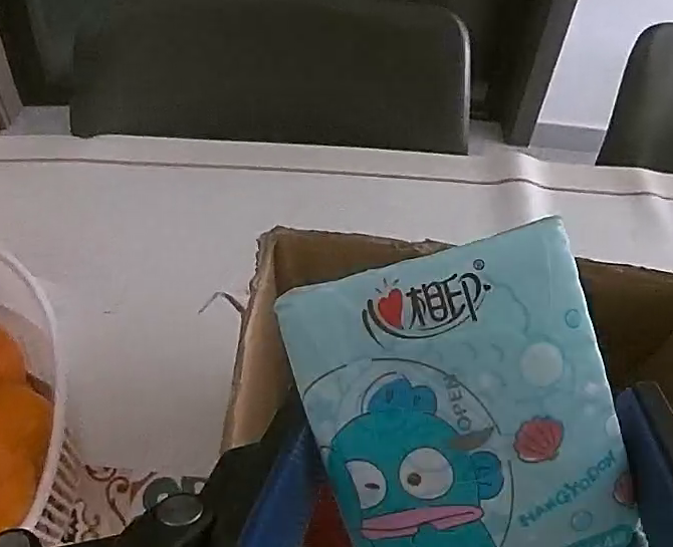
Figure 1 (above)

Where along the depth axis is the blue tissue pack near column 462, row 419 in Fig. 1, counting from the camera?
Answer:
9.8 cm
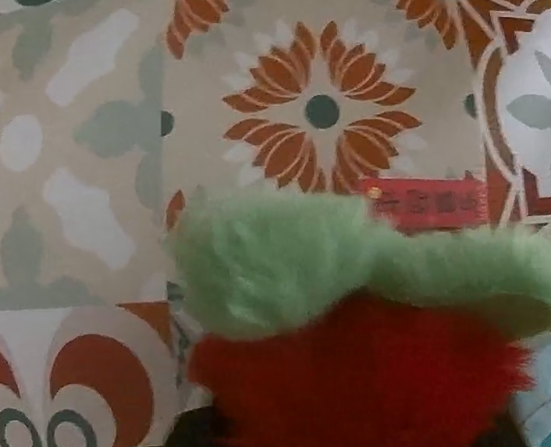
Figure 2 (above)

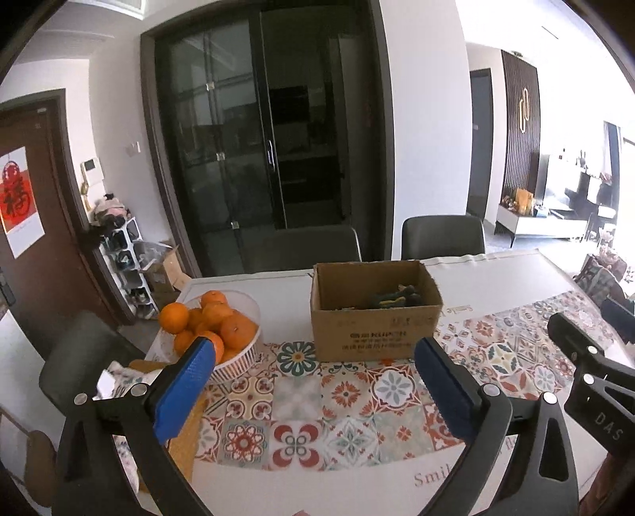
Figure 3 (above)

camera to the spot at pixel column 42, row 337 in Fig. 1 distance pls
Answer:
37.4 cm
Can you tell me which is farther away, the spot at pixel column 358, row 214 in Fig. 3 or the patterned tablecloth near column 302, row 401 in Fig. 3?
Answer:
The spot at pixel column 358, row 214 in Fig. 3
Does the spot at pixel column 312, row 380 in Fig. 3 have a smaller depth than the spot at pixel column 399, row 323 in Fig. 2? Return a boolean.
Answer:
False
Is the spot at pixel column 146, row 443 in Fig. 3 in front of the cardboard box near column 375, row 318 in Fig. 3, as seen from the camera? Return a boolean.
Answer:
True
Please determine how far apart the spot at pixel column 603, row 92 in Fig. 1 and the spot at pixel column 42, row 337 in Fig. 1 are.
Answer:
145.5 cm
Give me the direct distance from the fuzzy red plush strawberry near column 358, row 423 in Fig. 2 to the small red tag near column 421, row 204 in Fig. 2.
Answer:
7.1 cm
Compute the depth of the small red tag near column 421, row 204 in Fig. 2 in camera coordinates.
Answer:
13.1 cm
